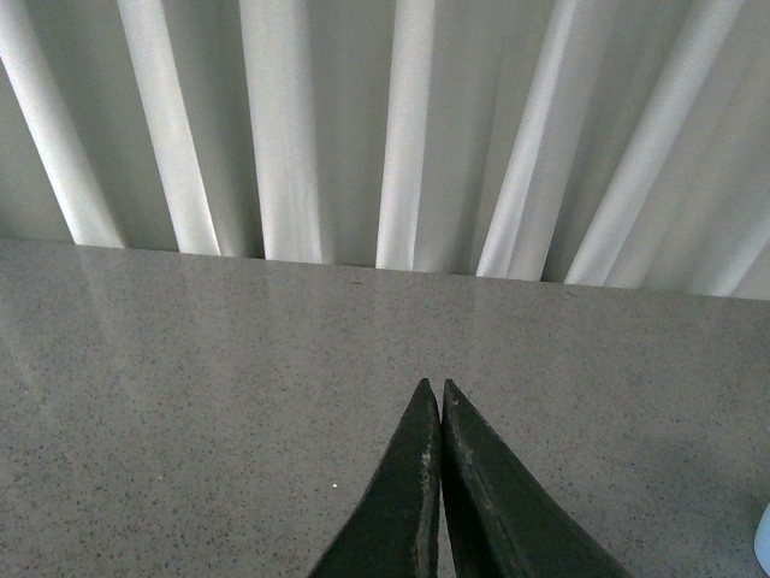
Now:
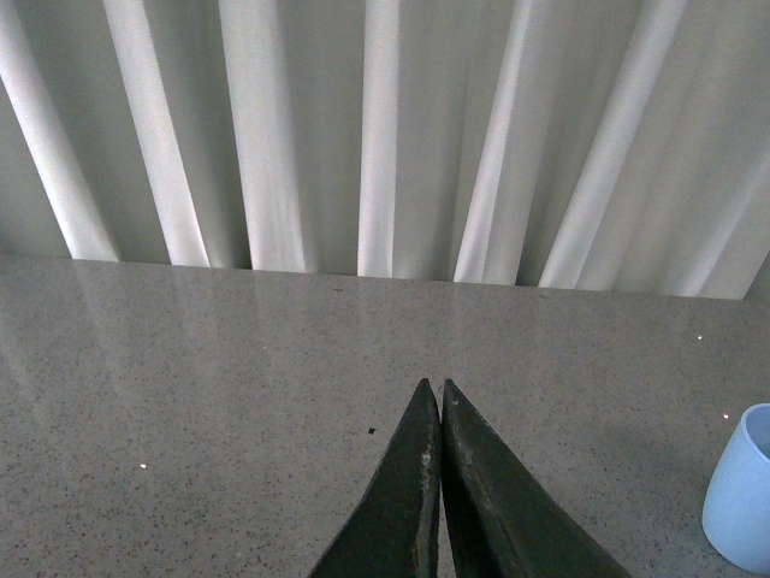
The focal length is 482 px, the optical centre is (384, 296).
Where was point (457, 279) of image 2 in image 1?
[481, 274]
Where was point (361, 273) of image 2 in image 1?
[380, 266]
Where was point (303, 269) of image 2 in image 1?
[319, 259]
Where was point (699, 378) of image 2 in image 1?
[738, 387]
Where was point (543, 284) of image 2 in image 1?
[570, 281]
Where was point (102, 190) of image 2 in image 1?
[107, 173]
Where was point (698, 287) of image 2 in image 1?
[732, 286]
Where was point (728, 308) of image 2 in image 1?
[763, 310]
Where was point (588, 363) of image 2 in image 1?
[622, 368]
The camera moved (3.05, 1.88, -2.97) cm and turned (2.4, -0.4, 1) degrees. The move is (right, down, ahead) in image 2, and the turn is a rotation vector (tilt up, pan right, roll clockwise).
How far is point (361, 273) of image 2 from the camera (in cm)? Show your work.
In image 1: (380, 266)
Lens distortion: small
Without the rotation = (380, 266) rotated by (-2.4, 0.4, -1) degrees = (383, 286)
Shift in x = 383 - 361 = 22 px
Pixels from centre = 383 - 384 = -1 px
Depth = (focal length * move right - pixels from centre * move ahead) / shift = (482 * 3.05 - (-1) * (-2.97)) / 22 = (1470.1 - 2.97) / 22 = 1467.13 / 22 = 66.7 cm
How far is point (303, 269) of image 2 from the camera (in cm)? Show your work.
In image 1: (319, 259)
Lens distortion: small
Without the rotation = (319, 259) rotated by (-2.4, 0.4, -1) degrees = (322, 280)
Shift in x = 322 - 303 = 19 px
Pixels from centre = 322 - 384 = -62 px
Depth = (focal length * move right - pixels from centre * move ahead) / shift = (482 * 3.05 - (-62) * (-2.97)) / 19 = (1470.1 - 184.14) / 19 = 1285.96 / 19 = 67.7 cm
